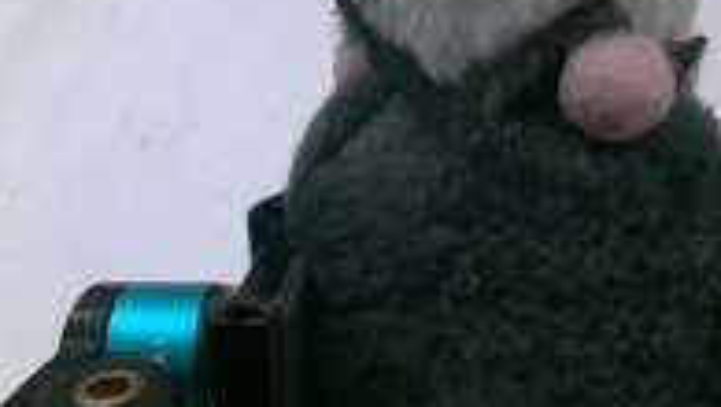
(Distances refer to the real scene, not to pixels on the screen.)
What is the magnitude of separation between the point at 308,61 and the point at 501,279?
0.227 meters

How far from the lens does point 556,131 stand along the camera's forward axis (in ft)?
0.238

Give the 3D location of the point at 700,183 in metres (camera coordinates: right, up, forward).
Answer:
(0.032, 0.002, 0.073)

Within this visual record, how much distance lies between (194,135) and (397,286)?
8.76 inches

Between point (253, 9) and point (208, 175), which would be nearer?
point (208, 175)

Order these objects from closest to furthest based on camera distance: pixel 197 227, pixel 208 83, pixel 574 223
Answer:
pixel 574 223 → pixel 197 227 → pixel 208 83

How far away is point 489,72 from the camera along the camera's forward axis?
7.4cm

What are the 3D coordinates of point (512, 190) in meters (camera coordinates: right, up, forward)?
(0.014, 0.001, 0.073)

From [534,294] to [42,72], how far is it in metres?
0.283

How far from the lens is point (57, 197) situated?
28.8 centimetres

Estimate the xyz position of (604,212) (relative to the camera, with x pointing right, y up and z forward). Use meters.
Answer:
(0.022, -0.001, 0.071)

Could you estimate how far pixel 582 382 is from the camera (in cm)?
7.1

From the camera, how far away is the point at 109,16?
1.044 ft

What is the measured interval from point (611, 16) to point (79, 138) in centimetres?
25.7

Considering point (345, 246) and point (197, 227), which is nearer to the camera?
point (345, 246)

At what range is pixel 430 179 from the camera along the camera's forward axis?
7.5 cm

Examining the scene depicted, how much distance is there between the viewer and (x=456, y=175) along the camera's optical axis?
74mm

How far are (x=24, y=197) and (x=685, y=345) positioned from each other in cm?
26.5

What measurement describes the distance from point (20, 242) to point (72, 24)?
0.297 ft

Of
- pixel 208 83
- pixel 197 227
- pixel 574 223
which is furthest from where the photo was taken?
pixel 208 83

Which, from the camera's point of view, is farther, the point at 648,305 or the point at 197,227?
the point at 197,227

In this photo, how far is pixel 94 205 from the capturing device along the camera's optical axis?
0.284 m

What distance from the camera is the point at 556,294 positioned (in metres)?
0.072
